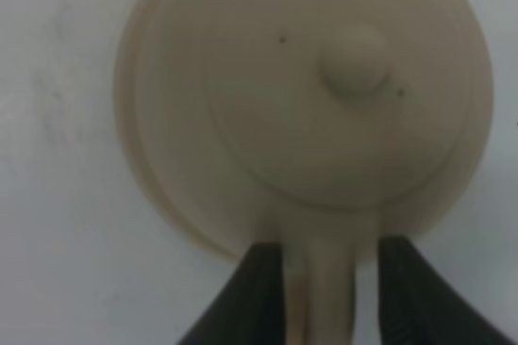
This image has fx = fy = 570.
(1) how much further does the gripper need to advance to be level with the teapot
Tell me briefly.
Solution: Roughly 1.8 in.
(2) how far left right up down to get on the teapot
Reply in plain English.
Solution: 0.1 in to the right and 1.0 in up in the gripper frame.
